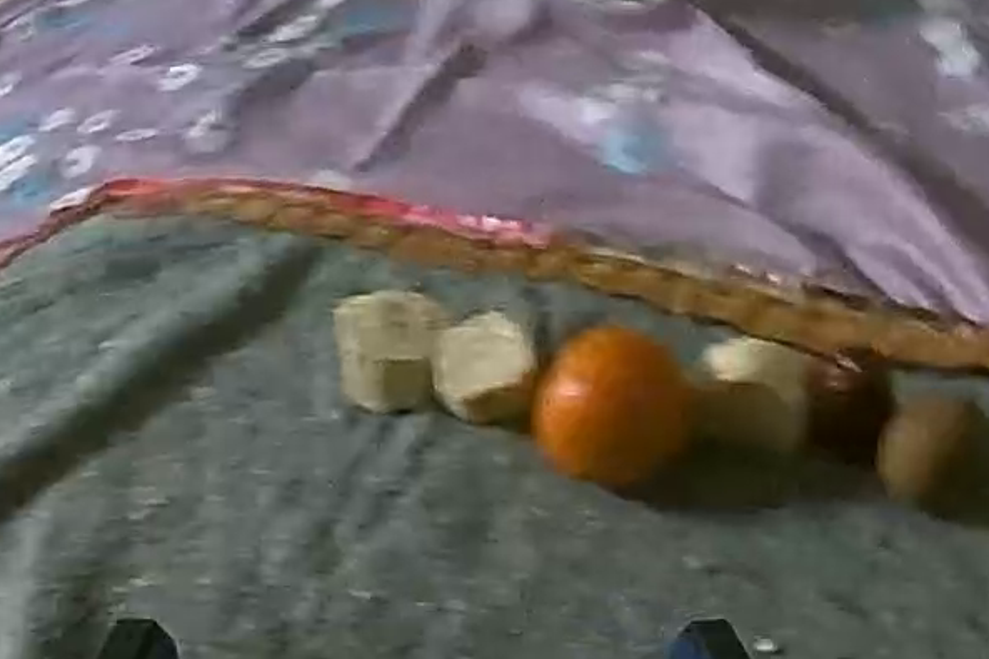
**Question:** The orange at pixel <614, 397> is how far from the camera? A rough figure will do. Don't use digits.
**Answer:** twenty-one centimetres

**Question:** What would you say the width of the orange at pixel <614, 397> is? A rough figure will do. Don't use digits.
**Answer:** three centimetres

